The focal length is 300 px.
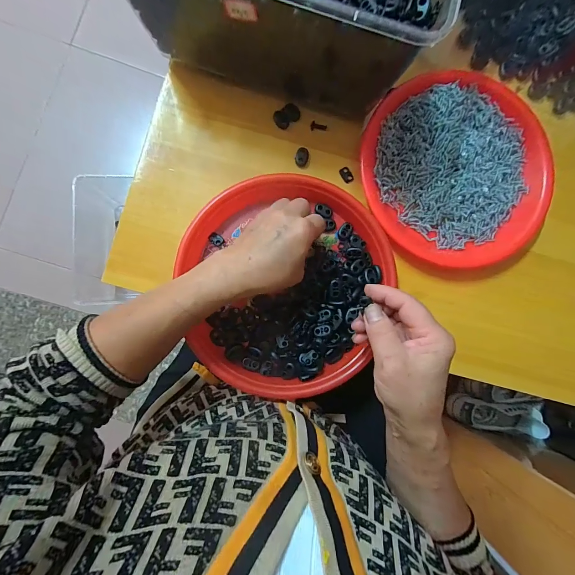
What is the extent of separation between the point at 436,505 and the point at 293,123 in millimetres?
425

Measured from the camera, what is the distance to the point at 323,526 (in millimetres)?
191

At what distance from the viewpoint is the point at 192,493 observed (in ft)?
0.615

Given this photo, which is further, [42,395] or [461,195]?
[461,195]

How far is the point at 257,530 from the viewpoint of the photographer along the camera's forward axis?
0.180 m

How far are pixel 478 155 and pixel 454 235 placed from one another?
96mm

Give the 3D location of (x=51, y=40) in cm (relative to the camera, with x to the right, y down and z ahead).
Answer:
(-124.0, -129.7, 155.8)

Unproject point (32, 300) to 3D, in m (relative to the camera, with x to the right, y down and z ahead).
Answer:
(-0.709, 0.037, 0.826)

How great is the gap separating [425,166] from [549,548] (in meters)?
0.659

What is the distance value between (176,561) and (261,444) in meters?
0.086

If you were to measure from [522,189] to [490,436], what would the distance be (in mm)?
707

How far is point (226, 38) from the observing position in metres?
0.331

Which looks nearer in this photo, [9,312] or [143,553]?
[143,553]

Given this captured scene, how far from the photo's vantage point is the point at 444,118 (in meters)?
0.343

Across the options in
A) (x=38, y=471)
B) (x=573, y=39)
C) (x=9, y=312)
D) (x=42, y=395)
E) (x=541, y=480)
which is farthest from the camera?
(x=9, y=312)

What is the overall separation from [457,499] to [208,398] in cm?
27.6

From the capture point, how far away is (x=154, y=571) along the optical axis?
14.9 centimetres

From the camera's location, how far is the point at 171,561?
155 mm

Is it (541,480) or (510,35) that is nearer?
(510,35)

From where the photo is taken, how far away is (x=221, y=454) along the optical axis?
0.702ft

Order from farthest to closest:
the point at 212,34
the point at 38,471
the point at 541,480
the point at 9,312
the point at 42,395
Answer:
the point at 9,312 → the point at 541,480 → the point at 212,34 → the point at 42,395 → the point at 38,471

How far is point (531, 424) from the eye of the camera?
76.4 cm

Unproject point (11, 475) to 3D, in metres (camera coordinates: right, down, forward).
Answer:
(-0.165, 0.113, 0.178)
